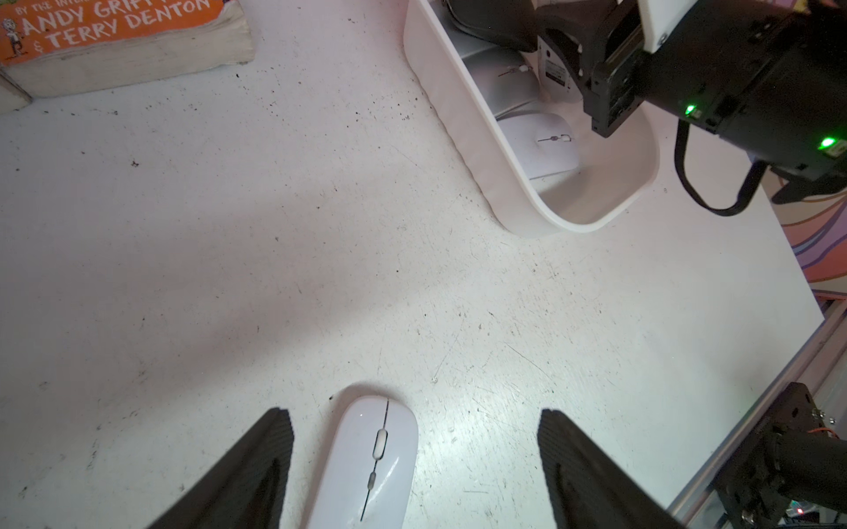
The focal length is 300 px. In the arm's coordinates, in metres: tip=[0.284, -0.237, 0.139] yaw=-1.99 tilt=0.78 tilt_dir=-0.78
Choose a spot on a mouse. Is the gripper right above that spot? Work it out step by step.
Mouse: pixel (369, 472)
Going straight down, the gripper lands at: (367, 378)
Offset right in the image ≈ 0.000 m
Offset up in the image ≈ -0.048 m
Image right, in the arm's axes = (cos(yaw), sin(yaw)) = (cos(-1.99), sin(-1.99)) = (-0.407, -0.913)
Image up, in the arm's axes = (-sin(yaw), cos(yaw)) = (0.913, -0.407)
Move = offset right × image right + offset up × image up = 0.000 × (-0.407, -0.913) + (-0.048) × (0.913, -0.407) = (-0.044, 0.020) m
New position = tip + move = (0.284, -0.237) + (-0.044, 0.020) = (0.240, -0.217) m
Length of the move = √((-0.044)² + 0.020²) = 0.048 m
Lined up (within 0.02 m)? 0.048 ≥ 0.02, so no
